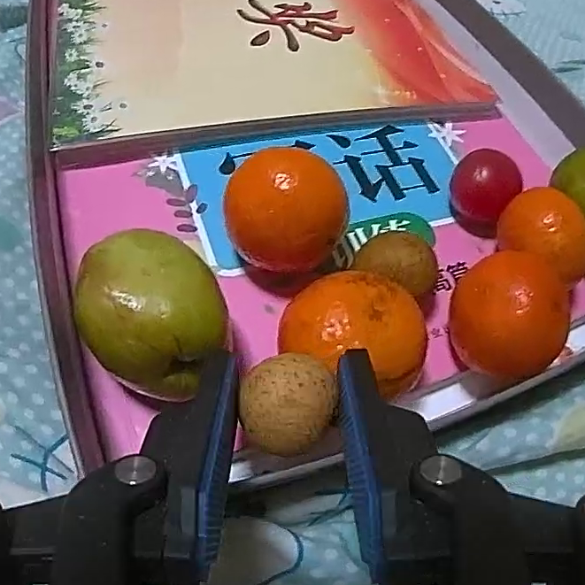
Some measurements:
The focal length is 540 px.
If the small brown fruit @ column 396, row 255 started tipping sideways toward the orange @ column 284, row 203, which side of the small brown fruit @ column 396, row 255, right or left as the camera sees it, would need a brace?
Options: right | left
left
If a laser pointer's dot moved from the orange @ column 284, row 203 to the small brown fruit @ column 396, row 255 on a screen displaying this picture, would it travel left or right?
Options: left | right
right
